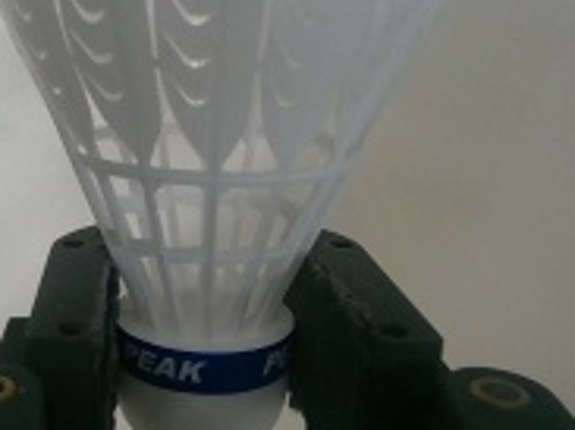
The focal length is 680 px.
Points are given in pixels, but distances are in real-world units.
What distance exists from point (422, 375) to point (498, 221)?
80 millimetres

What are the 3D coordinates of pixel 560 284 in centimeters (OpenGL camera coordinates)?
(4.7, -1.2, -13.3)

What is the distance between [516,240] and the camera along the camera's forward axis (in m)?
0.146

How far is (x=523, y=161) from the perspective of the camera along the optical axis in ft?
0.457

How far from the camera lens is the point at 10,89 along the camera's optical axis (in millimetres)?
229

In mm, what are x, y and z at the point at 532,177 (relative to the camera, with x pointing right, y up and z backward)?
(44, 7, -139)

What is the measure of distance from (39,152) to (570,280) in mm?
171

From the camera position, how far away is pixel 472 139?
14.9 centimetres

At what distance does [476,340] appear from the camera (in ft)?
0.505

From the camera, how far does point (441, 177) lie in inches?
6.46

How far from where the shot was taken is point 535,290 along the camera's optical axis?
13.9 cm

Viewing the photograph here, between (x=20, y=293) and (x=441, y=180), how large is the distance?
5.63 inches

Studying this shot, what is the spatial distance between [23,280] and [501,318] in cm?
15.3

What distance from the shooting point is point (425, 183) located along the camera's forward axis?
170mm

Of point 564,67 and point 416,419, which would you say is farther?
point 564,67
